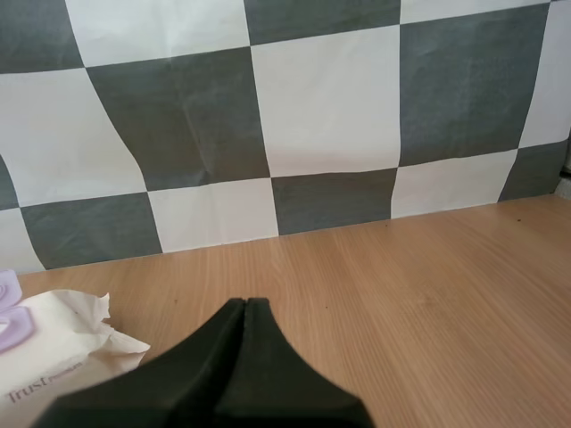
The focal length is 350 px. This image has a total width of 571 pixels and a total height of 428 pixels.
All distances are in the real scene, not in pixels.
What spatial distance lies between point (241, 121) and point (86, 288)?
9.85 inches

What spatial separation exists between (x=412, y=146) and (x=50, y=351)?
0.393 metres

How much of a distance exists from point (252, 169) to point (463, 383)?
289 mm

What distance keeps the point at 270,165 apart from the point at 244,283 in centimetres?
14.6

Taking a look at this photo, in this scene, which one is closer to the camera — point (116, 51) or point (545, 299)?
point (545, 299)

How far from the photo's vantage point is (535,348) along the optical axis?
24.7cm

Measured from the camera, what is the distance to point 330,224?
1.463 feet

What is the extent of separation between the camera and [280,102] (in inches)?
14.31

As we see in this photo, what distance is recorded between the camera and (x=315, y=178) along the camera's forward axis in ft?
1.368

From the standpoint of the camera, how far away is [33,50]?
32.2cm

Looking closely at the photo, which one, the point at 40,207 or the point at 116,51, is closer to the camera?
the point at 116,51

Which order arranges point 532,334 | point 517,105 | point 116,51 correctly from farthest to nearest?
point 517,105 → point 116,51 → point 532,334

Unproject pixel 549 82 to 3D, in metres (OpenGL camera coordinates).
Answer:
(0.291, 0.151, -0.381)

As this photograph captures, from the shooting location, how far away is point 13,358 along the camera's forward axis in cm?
21.6

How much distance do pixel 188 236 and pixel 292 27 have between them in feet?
0.892

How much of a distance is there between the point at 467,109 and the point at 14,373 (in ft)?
1.531

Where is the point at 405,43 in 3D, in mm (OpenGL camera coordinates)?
(121, 179, -351)

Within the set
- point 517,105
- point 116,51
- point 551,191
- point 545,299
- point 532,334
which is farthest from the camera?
point 551,191

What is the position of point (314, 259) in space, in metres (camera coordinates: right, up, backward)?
(0.027, -0.042, -0.352)

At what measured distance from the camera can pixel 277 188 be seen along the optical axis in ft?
1.380

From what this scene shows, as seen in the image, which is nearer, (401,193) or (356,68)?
(356,68)

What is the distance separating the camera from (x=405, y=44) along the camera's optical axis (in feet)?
1.155

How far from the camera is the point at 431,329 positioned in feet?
0.879
